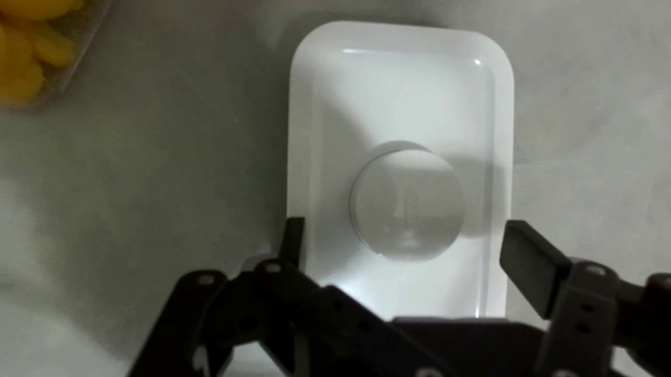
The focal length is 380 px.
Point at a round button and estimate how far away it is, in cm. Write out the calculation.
Position in the image: (406, 198)
Edges: (349, 204), (463, 204)
Span in the image = 463 - 349 = 114 px
True span ~ 5.0 cm
Depth = focal length * true span / span in the image = 380 * 5.0 / 114 = 16.7 cm
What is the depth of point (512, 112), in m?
0.183
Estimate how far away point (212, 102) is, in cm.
18.9
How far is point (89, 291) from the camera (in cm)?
18.5
